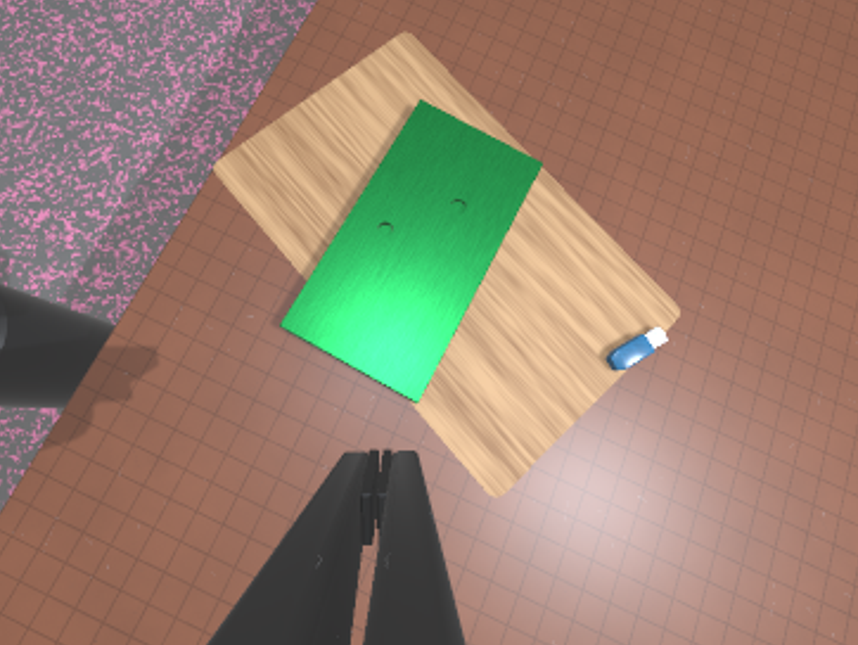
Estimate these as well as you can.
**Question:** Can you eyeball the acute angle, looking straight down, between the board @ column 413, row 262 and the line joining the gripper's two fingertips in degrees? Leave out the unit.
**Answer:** 61

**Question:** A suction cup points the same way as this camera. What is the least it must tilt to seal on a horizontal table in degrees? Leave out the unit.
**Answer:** 11

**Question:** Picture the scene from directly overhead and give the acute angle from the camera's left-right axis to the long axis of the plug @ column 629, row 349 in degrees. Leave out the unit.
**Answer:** 30

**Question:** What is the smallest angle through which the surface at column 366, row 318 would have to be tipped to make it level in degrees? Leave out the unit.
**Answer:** 0

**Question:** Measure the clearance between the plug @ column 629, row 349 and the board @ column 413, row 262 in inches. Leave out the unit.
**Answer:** 4

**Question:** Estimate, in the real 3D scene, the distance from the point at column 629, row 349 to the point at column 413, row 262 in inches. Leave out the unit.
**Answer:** 7

